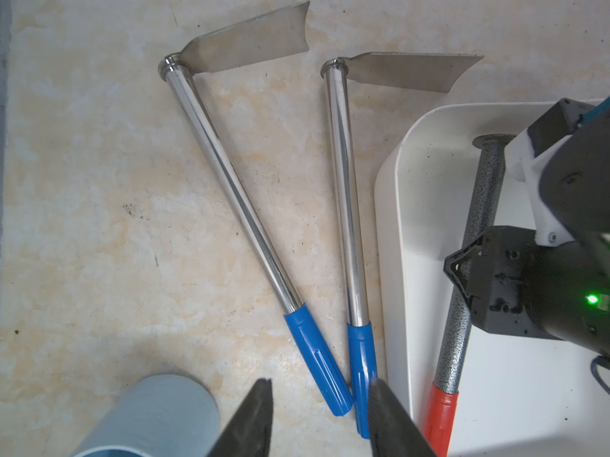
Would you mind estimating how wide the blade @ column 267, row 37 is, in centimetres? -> Edge to edge, the blade @ column 267, row 37 spans 4.0cm.
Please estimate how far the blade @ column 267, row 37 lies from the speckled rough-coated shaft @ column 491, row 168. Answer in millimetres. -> Measured point to point, the blade @ column 267, row 37 and the speckled rough-coated shaft @ column 491, row 168 are 220mm apart.
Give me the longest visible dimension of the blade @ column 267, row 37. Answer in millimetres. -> Taking its longest dimension, the blade @ column 267, row 37 measures about 111mm.
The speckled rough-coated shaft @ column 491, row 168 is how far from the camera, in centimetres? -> The speckled rough-coated shaft @ column 491, row 168 appears at a camera distance of 21.1cm.
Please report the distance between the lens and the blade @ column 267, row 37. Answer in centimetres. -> The blade @ column 267, row 37 sits 22.9cm from the camera.
